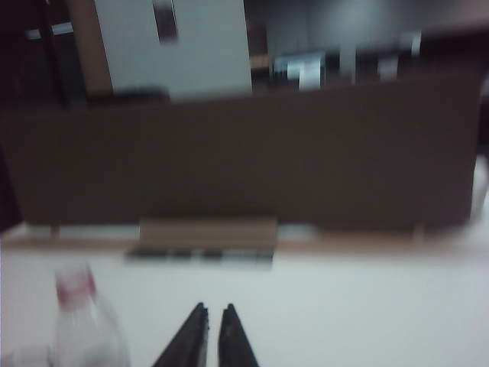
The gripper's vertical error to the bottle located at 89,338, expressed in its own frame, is 19.4 centimeters down.
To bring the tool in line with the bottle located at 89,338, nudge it left.
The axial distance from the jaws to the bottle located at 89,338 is 12.4 centimeters.
